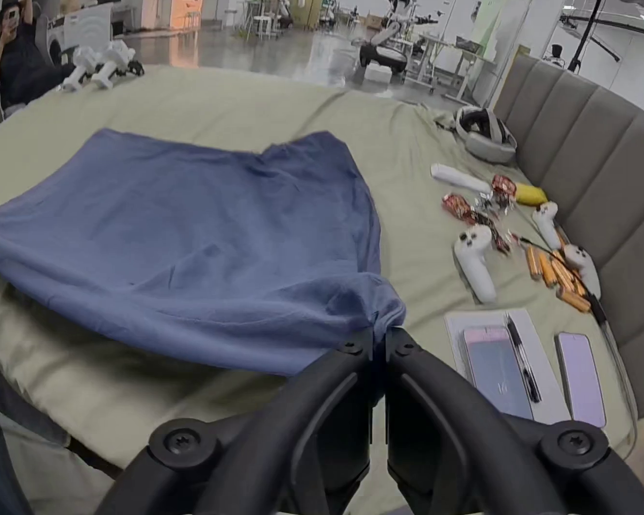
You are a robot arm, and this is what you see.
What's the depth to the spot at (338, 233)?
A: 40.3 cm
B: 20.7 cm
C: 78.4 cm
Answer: A
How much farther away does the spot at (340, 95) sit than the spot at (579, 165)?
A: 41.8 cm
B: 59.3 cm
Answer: A
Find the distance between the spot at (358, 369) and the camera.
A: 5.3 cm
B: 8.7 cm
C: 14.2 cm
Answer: B
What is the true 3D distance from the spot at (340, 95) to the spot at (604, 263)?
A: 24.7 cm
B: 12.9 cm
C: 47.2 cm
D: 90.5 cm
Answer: D
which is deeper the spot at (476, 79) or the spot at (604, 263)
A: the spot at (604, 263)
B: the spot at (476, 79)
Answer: B
